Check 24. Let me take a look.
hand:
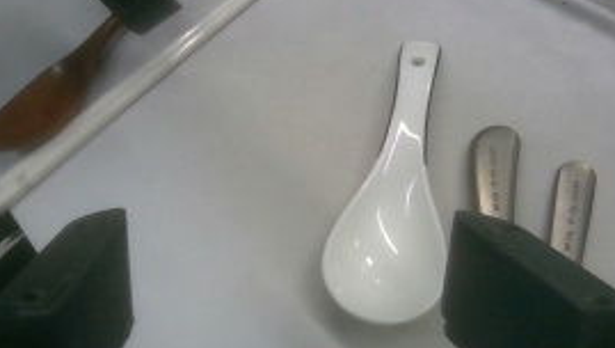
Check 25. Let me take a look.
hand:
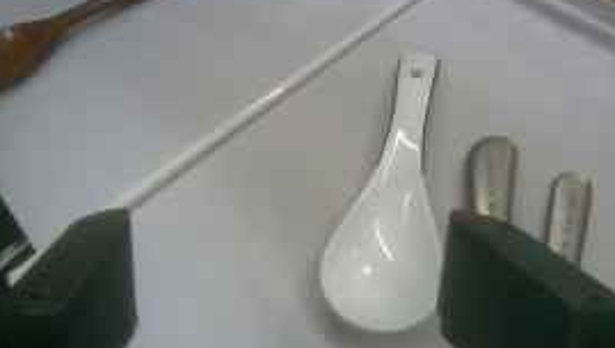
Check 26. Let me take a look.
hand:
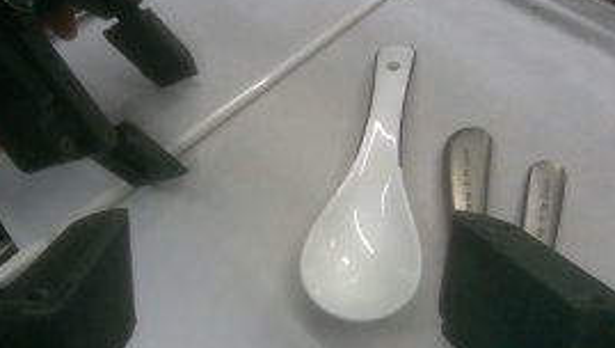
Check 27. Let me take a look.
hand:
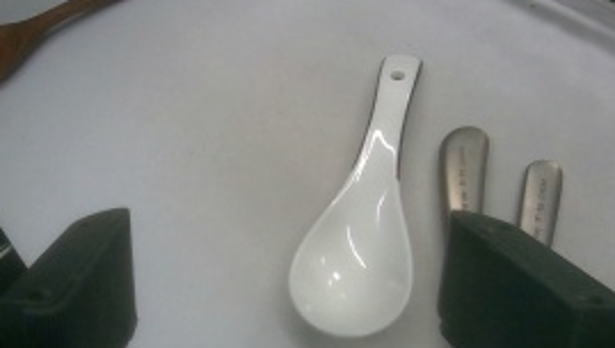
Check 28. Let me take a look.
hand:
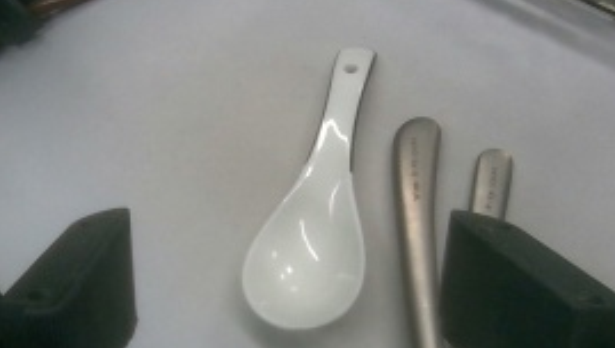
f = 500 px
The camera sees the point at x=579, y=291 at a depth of 74 mm.
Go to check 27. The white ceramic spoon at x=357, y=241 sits 194 mm from the camera.
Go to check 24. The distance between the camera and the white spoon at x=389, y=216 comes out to 192 mm.
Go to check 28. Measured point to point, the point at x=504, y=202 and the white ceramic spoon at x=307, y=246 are 75 mm apart.
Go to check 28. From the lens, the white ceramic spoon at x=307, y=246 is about 193 mm away.
